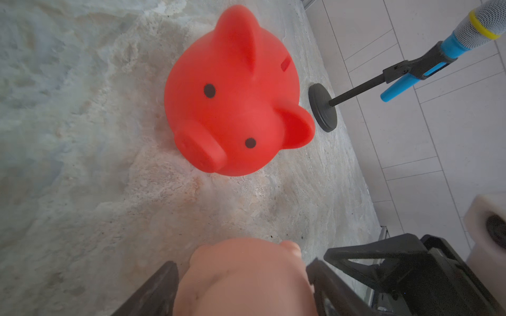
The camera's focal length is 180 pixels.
sideways + vertical offset from gripper axis to the black stand at x=322, y=103
I need it in metres. Return JSON. Use signs: + is left and up. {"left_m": -0.183, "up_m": 0.022}
how much further does the gripper need to advance to be level with the black stand at x=322, y=103
I need it in metres. Return JSON. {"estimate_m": 0.375}
